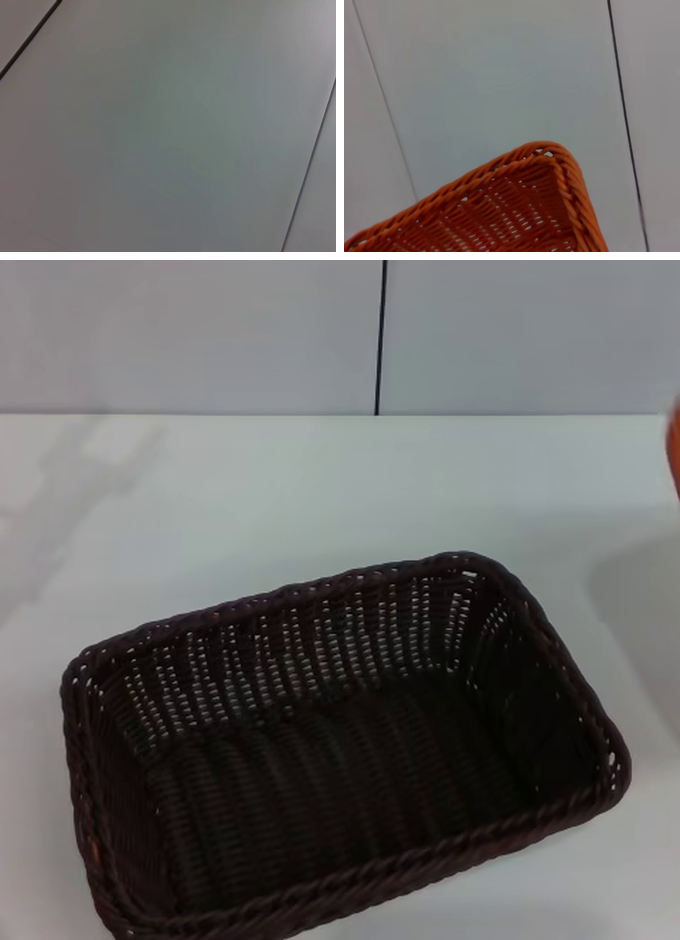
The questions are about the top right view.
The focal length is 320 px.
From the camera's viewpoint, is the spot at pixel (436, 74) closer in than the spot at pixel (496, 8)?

No.

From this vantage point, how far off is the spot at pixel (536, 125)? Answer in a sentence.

That's 48.3 centimetres.

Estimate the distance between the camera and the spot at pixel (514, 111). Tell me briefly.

Maybe 48.9 centimetres.

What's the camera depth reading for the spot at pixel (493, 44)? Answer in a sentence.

Its depth is about 46.6 centimetres.

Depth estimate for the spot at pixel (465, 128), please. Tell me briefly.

Approximately 53.1 centimetres.

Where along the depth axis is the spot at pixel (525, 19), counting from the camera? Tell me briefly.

Around 43.7 centimetres.

